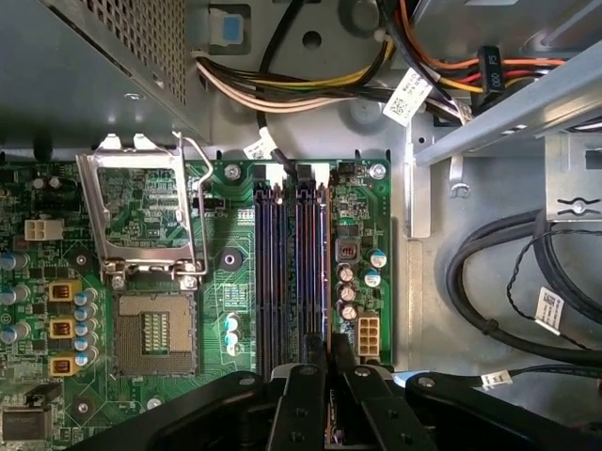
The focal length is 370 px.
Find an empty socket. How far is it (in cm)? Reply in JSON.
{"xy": [155, 333], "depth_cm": 18.4}
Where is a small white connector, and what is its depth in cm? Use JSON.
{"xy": [367, 333], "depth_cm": 17.5}
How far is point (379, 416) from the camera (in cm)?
8.4
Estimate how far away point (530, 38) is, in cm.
15.8
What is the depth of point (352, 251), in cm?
17.9
